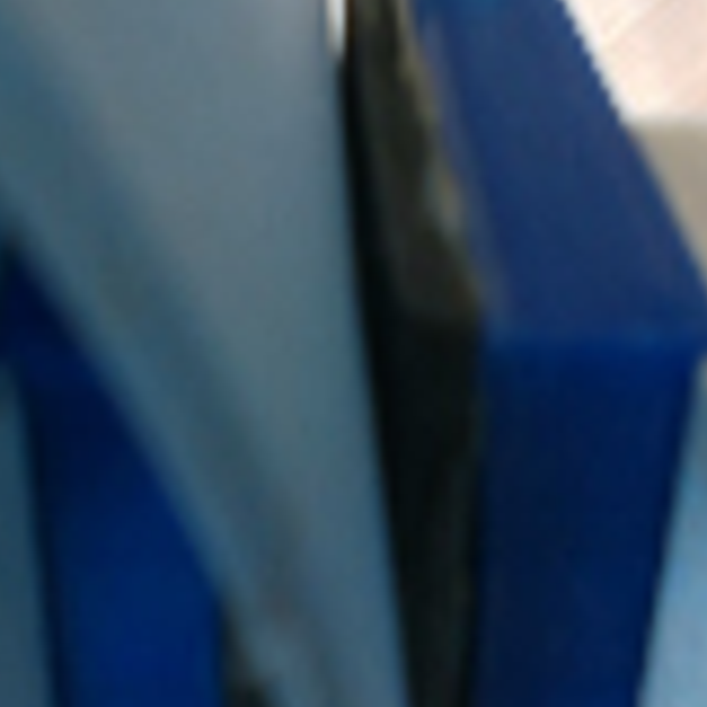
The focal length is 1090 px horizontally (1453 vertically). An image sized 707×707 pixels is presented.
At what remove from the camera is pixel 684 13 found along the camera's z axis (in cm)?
24.0

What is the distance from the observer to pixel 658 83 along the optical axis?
24.6 cm

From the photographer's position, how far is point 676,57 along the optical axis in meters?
0.244

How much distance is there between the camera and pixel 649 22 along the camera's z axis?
240mm
